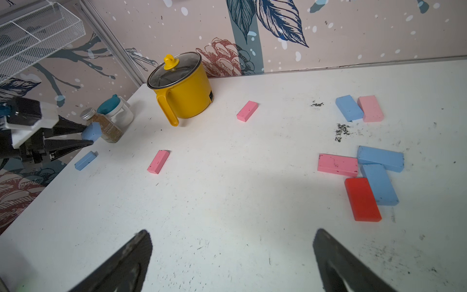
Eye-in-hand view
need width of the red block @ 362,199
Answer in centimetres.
That'd be about 3.5 centimetres.
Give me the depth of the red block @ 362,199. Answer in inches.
It's about 9.9 inches away.
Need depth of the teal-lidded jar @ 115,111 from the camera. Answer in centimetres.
It's 55.6 centimetres away.
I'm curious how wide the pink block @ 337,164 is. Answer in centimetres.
Best guess: 3.2 centimetres.
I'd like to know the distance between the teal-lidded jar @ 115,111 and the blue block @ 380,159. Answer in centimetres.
Roughly 71.9 centimetres.
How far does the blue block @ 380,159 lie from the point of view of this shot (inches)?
Close to 10.9 inches.
